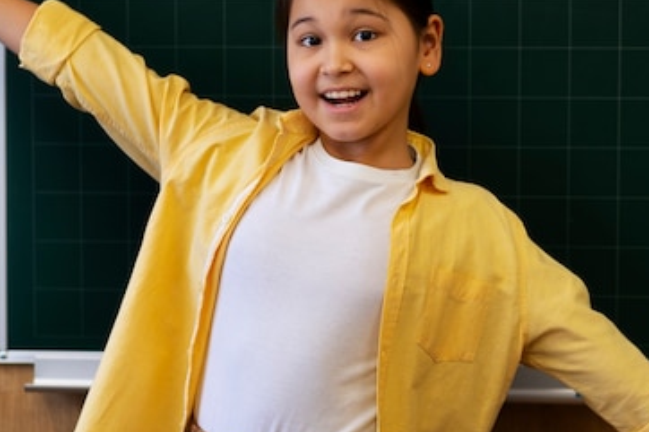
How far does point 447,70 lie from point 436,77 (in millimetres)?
20

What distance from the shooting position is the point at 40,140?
1.77 meters

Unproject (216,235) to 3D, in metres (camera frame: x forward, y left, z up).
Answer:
(1.47, 0.15, -0.03)

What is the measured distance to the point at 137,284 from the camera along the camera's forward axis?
1.52m

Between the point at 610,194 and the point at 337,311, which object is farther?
the point at 610,194

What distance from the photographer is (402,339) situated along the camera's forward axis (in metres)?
1.43

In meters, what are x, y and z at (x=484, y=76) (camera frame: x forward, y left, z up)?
(1.70, -0.25, 0.22)

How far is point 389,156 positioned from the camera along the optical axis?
1498mm

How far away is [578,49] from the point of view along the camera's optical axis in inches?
66.4

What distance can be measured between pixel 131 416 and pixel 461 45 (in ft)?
2.46

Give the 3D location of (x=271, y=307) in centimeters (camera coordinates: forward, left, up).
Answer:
(144, 7, -12)

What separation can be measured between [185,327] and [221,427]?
16 centimetres

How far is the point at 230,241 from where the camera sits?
1462 mm

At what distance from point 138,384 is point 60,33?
511 mm

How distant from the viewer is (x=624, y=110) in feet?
5.53

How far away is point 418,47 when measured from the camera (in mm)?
1462

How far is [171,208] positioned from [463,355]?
1.48 ft

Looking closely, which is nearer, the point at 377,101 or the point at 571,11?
the point at 377,101

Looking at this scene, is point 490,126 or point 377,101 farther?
point 490,126

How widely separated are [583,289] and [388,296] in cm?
29

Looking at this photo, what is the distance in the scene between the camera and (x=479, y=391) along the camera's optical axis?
1.49 metres
